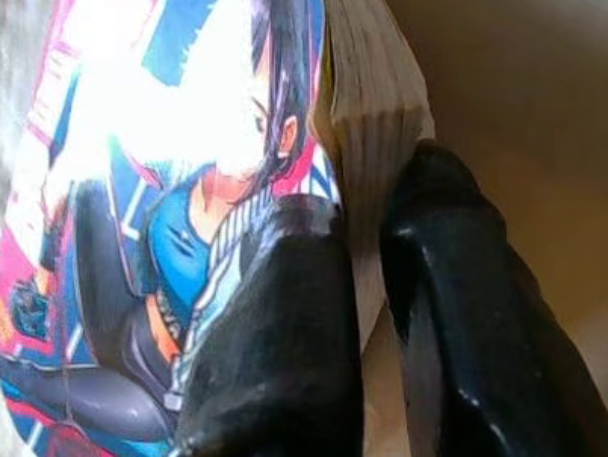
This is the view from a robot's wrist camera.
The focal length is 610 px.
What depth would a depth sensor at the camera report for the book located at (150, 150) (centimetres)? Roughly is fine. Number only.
17
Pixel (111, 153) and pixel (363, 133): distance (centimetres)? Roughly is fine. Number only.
12
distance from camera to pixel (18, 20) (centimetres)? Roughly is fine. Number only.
23
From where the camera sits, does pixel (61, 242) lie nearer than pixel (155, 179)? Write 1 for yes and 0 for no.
0
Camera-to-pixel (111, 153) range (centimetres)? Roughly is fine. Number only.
18
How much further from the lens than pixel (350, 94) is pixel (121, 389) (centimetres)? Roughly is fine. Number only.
11
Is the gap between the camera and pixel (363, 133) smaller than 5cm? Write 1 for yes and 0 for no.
0
